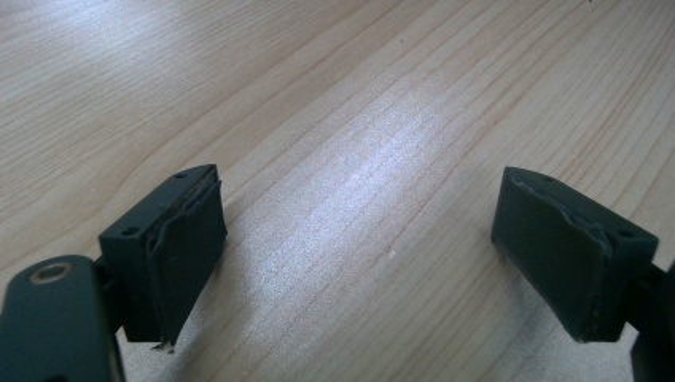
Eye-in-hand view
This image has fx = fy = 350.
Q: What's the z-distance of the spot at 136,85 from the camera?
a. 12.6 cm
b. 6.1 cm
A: a
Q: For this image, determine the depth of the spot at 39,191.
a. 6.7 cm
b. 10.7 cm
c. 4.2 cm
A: b
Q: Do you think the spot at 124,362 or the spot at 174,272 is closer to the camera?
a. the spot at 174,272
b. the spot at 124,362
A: a
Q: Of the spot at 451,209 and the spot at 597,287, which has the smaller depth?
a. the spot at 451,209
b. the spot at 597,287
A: b
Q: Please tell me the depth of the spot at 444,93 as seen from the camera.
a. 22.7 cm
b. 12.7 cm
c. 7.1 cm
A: b
